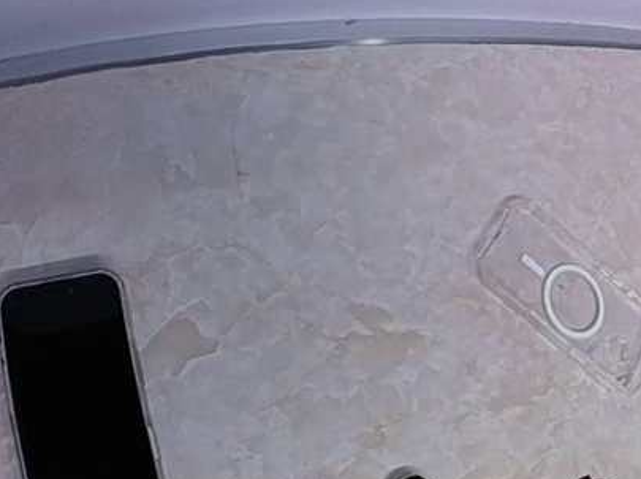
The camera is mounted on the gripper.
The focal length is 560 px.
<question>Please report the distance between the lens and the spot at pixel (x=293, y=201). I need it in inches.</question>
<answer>13.6 in</answer>
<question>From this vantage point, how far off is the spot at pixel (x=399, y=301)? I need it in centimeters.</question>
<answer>33.8 cm</answer>
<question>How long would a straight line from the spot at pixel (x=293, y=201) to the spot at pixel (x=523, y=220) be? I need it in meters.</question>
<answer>0.165 m</answer>
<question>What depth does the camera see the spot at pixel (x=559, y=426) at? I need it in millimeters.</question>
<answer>330 mm</answer>
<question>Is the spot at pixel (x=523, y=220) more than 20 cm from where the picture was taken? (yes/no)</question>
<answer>yes</answer>
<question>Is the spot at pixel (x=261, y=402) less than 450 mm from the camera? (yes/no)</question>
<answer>yes</answer>
